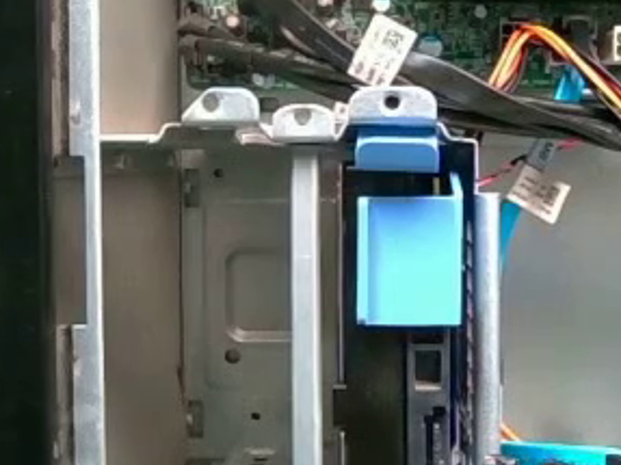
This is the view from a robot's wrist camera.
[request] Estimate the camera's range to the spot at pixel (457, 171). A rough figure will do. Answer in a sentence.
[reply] I'd say 7in.
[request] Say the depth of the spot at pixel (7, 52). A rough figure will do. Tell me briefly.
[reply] Around 6in.
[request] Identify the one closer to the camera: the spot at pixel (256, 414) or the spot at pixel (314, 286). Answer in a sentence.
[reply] The spot at pixel (314, 286) is closest.
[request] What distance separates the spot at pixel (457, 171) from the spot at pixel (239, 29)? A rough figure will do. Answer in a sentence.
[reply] I get 6in.
